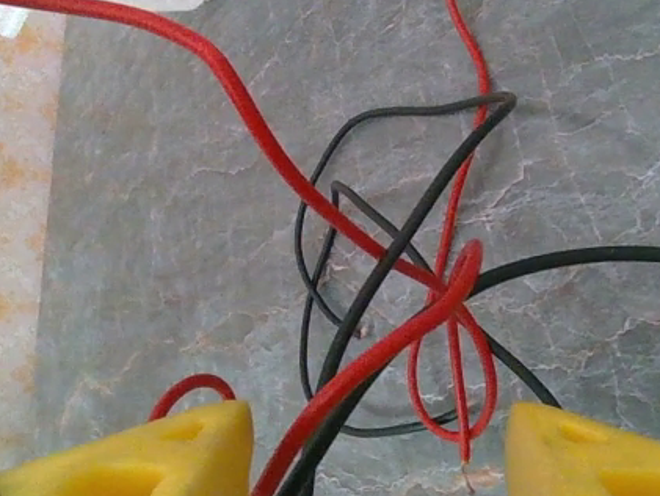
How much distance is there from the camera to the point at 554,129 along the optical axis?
187 mm

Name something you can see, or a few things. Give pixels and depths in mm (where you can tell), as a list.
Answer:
- tangled cables [397,302]
- grey marbled table [656,65]: 162 mm

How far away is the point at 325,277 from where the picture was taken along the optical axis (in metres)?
0.276

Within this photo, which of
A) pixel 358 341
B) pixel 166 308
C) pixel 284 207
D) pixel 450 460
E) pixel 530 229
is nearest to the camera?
pixel 530 229

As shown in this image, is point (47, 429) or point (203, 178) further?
point (47, 429)

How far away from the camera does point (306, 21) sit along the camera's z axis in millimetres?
293

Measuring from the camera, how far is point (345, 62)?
26.9cm

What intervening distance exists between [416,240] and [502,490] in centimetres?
9.0

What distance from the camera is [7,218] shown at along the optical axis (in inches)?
26.25

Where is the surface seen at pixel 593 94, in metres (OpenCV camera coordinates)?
(0.080, -0.046, 0.177)

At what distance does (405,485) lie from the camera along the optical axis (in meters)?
0.235

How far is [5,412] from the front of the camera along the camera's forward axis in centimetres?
68.6

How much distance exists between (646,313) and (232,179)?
0.768 feet

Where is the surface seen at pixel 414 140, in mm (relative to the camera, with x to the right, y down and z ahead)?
(33, -42, 235)

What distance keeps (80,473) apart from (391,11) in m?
0.219

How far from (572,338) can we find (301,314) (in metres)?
0.137

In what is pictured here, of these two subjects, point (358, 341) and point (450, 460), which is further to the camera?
point (358, 341)

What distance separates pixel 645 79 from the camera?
16.5 centimetres
